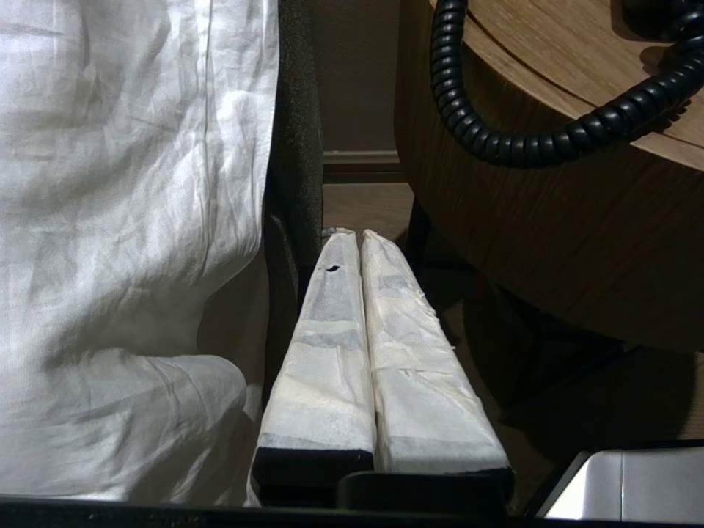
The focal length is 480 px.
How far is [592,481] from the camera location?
455 millimetres

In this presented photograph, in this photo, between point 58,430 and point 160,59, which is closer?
point 58,430

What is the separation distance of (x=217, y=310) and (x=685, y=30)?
0.265 meters

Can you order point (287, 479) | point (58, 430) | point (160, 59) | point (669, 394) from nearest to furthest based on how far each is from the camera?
point (287, 479) < point (58, 430) < point (160, 59) < point (669, 394)

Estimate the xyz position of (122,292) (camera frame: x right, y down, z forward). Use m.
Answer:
(-0.086, 0.011, 0.175)

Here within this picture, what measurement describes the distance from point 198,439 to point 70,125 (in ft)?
0.464

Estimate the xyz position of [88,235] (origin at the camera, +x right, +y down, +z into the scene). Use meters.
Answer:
(-0.097, -0.010, 0.170)

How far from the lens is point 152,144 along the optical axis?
209 millimetres

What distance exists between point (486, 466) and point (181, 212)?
0.176m

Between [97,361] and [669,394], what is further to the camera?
[669,394]

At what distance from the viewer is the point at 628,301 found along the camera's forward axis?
28.0 cm

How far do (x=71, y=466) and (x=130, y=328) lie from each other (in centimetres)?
5.2

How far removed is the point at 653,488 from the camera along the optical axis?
1.485ft

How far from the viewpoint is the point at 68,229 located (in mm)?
165

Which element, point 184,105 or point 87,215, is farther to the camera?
point 184,105

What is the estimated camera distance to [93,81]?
18.3cm

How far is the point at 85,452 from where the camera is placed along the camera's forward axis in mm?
158

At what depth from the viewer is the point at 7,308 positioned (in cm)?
14.3

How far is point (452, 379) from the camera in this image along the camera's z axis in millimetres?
82

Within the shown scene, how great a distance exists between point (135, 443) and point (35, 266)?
7.3 cm

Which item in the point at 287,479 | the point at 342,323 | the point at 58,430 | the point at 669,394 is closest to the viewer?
the point at 287,479

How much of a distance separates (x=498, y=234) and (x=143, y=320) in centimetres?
20.8

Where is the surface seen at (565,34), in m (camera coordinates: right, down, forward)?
(0.102, -0.110, 0.240)
